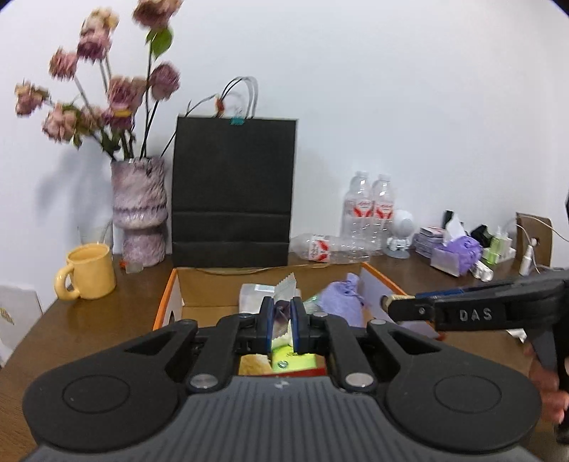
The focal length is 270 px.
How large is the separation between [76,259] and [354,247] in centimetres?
60.7

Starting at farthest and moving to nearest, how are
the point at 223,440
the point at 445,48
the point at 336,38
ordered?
the point at 445,48, the point at 336,38, the point at 223,440

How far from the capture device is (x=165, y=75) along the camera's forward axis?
37.6 cm

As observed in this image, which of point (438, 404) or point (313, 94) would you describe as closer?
point (438, 404)

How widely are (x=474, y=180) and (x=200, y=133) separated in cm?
91.8

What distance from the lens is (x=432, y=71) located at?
624mm

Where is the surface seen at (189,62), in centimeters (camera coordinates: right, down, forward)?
(-22.8, -43.0, 51.6)

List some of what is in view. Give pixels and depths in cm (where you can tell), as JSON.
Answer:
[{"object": "brown table", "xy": [89, 320], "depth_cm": 33.6}, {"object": "clear plastic case", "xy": [254, 295]}, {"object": "small crinkle-edged sachet", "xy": [284, 288]}, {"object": "purple drawstring pouch", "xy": [342, 297], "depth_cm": 36.8}, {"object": "yellow mug", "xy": [89, 271], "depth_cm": 37.5}, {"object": "cardboard box", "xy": [168, 301], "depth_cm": 31.5}]

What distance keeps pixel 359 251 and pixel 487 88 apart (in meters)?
0.87

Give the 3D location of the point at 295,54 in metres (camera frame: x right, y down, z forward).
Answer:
(0.031, -0.467, 0.556)

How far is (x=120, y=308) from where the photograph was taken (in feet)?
1.26

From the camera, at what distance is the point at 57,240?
1.880 ft

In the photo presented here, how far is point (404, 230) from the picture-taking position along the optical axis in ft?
2.26

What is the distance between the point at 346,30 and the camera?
54.9cm

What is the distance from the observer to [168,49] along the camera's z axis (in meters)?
0.49

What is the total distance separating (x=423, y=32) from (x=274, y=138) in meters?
0.67

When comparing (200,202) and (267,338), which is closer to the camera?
(267,338)

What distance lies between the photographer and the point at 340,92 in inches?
23.96
